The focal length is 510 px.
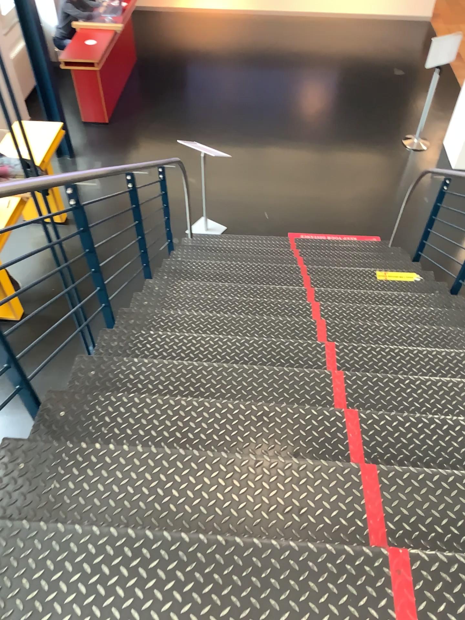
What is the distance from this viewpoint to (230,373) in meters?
2.22

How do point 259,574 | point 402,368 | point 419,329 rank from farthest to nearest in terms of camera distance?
point 419,329 > point 402,368 > point 259,574

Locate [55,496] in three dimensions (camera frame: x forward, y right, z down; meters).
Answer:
(1.44, -0.49, 0.54)

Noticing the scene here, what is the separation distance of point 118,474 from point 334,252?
364 cm

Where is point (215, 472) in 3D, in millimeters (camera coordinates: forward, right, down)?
(1551, -48, 510)

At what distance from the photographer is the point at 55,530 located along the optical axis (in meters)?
1.27

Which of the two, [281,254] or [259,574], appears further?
[281,254]

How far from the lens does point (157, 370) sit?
223 centimetres

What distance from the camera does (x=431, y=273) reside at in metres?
4.01

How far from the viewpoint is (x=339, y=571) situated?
1198mm

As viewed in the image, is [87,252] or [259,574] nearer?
[259,574]

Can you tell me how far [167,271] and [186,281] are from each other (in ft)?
1.11

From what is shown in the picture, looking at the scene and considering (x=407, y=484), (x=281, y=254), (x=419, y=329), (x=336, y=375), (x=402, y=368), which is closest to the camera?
(x=407, y=484)

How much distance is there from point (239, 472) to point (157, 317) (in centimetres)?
149

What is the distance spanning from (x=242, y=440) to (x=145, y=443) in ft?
1.06

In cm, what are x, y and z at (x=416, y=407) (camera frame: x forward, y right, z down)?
(198, 71, 40)

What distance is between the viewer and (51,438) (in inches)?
65.8

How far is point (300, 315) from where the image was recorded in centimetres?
300

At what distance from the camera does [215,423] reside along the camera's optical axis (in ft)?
5.99

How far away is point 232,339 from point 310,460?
104 centimetres

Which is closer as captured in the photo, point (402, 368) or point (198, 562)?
point (198, 562)

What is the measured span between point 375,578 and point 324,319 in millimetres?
1870

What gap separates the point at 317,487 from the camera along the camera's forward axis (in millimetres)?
1503
